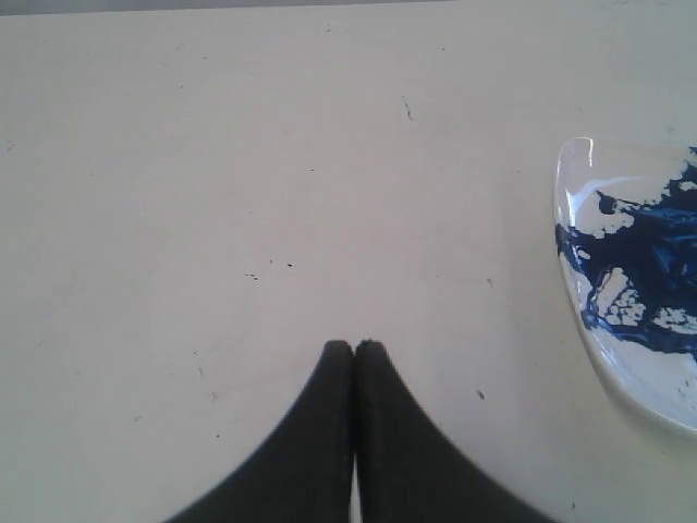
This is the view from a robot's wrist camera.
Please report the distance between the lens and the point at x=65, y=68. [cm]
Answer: 47.9
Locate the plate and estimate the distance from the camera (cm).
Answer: x=577, y=180, 35.8 cm
